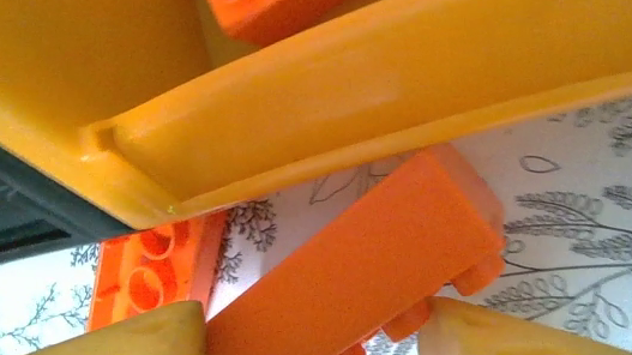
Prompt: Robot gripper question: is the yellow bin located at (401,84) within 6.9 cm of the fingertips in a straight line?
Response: Yes.

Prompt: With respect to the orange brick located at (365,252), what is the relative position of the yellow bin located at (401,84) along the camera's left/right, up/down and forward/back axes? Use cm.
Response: Right: 0.3 cm / up: 2.8 cm / back: 1.9 cm.

